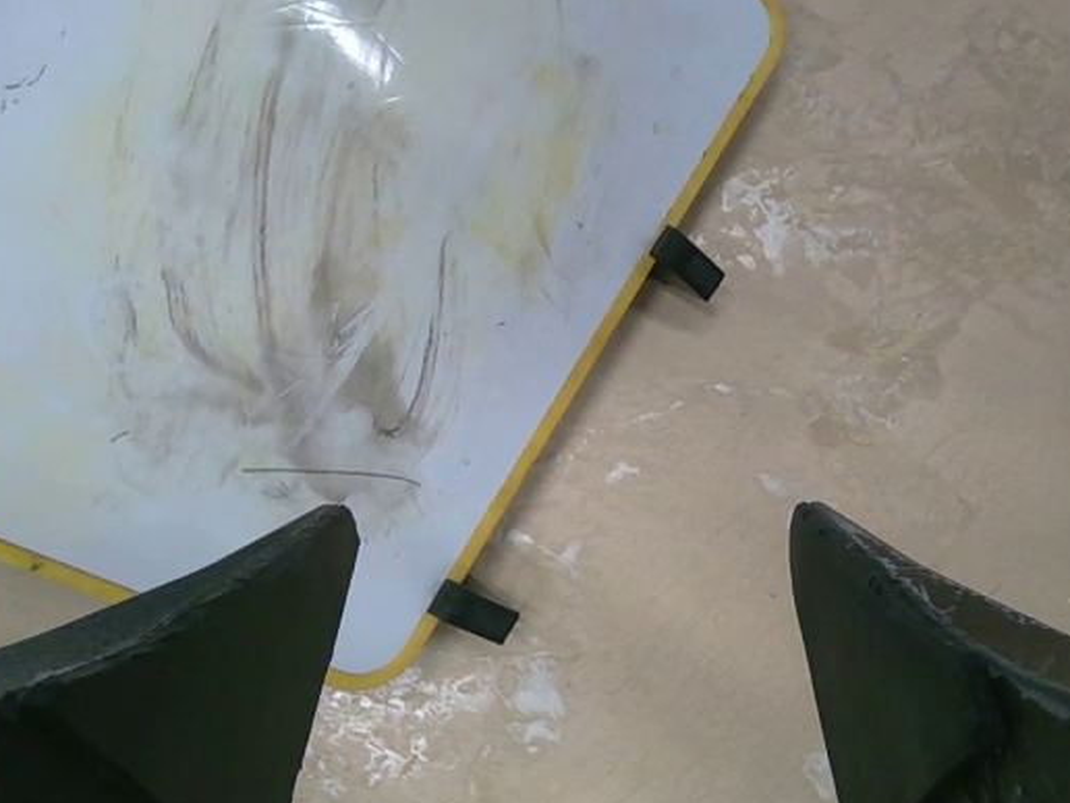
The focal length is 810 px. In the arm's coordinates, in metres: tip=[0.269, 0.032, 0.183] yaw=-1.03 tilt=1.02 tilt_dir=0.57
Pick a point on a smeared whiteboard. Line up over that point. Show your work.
Smeared whiteboard: at (251, 194)
Where the gripper would land: (608, 530)
Error right in the image ≈ -0.101 m
Error up in the image ≈ 0.097 m
Image right, in the arm's axes = (cos(yaw), sin(yaw)) = (cos(-1.03), sin(-1.03)) = (0.515, -0.857)
Image up, in the arm's axes = (-sin(yaw), cos(yaw)) = (0.857, 0.515)
Move = error right · image right + error up · image up = -0.101 · (0.515, -0.857) + 0.097 · (0.857, 0.515) = (0.031, 0.137) m
Target = tip + move = (0.269, 0.032) + (0.031, 0.137) = (0.300, 0.169) m
Distance to move = √(0.031² + 0.137²) = 0.140 m
Lined up already (within 0.02 m)? 0.140 ≥ 0.02, so no
